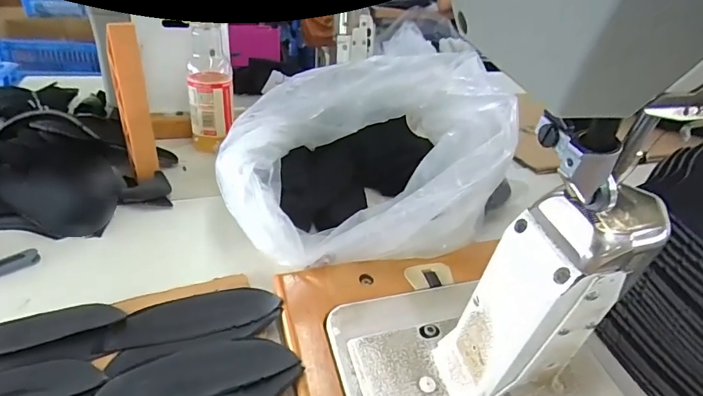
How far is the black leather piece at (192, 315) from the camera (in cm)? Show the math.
Edge pixels: (105, 337), (280, 297)
True size ≈ 15.5 cm
Apparent size = sqrt((280 - 105)^2 + (337 - 297)^2) = 180 px
Focal length ≈ 440 px
Depth = focal length * true size / apparent size = 440 * 15.5 / 180 = 37.9 cm
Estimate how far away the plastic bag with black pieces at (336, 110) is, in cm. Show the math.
Edge pixels: (220, 146), (517, 144)
True size ≈ 32.7 cm
Apparent size = sqrt((517 - 220)^2 + (146 - 144)^2) = 297 px
Depth = focal length * true size / apparent size = 440 * 32.7 / 297 = 48.4 cm
